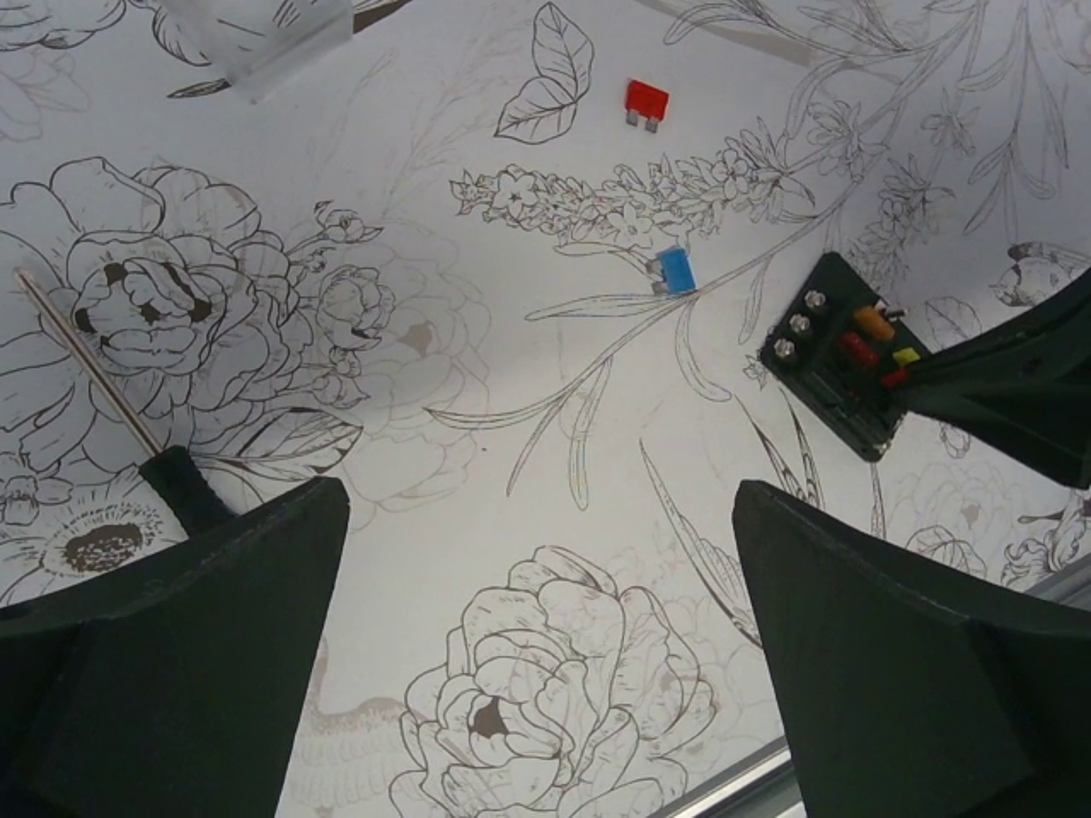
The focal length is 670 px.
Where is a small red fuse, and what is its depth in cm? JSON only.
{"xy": [645, 101], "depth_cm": 29.4}
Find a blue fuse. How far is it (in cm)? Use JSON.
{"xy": [672, 263], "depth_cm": 29.7}
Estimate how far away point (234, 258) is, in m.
0.239
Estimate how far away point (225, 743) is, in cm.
9.6
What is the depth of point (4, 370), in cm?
21.4
